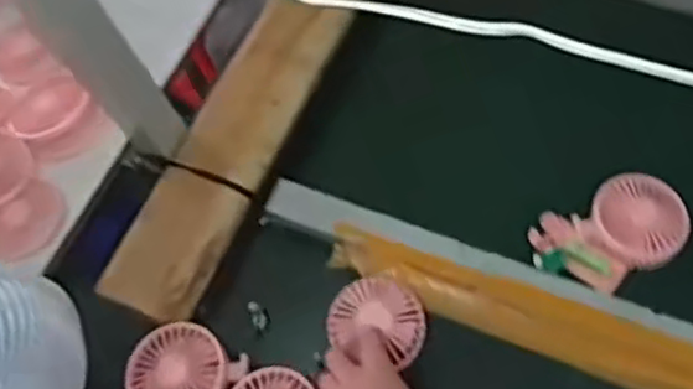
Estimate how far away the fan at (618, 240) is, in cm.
77.3
